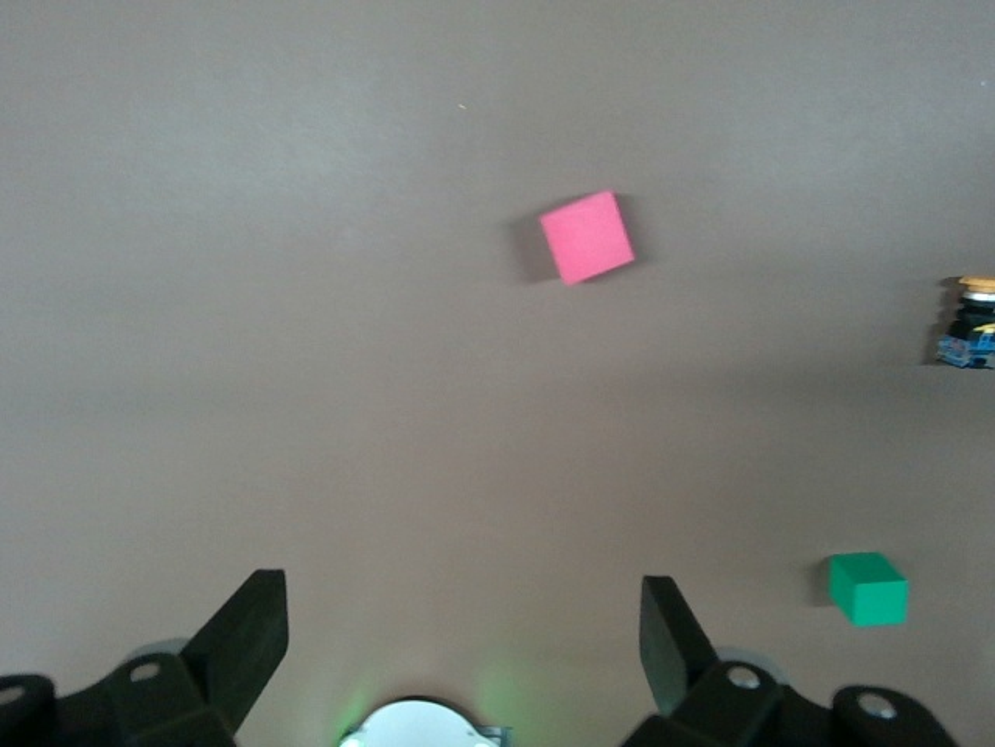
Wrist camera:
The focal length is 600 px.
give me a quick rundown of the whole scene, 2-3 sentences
The view looks down at a plain grey surface with a pink block near the upper middle and a green block at the lower right. A small item with a yellowish top and a blue patterned base is cut off at the right edge. Two black gripper fingers and a rounded white part show along the bottom.
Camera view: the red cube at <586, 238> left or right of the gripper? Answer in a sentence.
From the hand's current position, the red cube at <586, 238> is to the right.
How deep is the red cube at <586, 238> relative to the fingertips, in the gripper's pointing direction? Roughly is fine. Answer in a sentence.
To be level with the red cube at <586, 238>, the gripper must still advance 13 inches.
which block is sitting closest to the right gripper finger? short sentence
The green block is next to the right gripper finger.
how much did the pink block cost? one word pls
Unknown
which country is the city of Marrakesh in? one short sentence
Marrakesh is in Morocco.
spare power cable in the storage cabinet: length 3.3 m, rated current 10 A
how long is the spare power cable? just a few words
3.3 m
